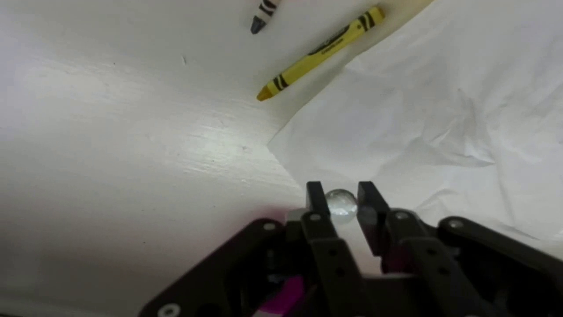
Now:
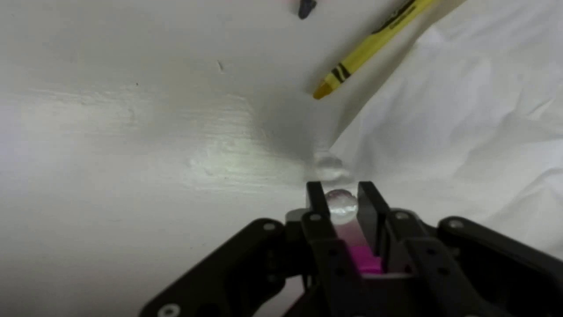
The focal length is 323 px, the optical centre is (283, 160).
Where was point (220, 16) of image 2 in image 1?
[188, 20]
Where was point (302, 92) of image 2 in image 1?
[249, 93]
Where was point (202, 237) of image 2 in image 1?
[154, 203]
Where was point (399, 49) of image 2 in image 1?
[330, 71]
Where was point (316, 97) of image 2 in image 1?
[258, 99]
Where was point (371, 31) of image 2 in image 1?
[307, 53]
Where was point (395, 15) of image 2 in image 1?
[327, 43]
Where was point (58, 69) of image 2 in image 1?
[52, 42]
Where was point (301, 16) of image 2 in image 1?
[252, 32]
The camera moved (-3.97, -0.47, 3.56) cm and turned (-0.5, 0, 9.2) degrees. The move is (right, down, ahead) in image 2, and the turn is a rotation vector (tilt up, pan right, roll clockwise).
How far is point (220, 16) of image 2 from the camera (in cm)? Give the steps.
In image 1: (188, 20)
Lens distortion: small
Without the rotation = (188, 20) rotated by (0.5, 0, -9.2) degrees = (166, 34)
Shift in x = 166 - 220 = -54 px
Pixels from centre = 166 - 283 = -117 px
Depth = (focal length * move right - pixels from centre * move ahead) / shift = (323 * (-3.97) - (-117) * 3.56) / (-54) = (-1282.31 - (-416.52)) / (-54) = -865.79 / (-54) = 16.0 cm
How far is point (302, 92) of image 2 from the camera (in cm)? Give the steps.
In image 1: (249, 93)
Lens distortion: small
Without the rotation = (249, 93) rotated by (0.5, 0, -9.2) degrees = (238, 96)
Shift in x = 238 - 302 = -64 px
Pixels from centre = 238 - 283 = -45 px
Depth = (focal length * move right - pixels from centre * move ahead) / shift = (323 * (-3.97) - (-45) * 3.56) / (-64) = (-1282.31 - (-160.2)) / (-64) = -1122.11 / (-64) = 17.5 cm
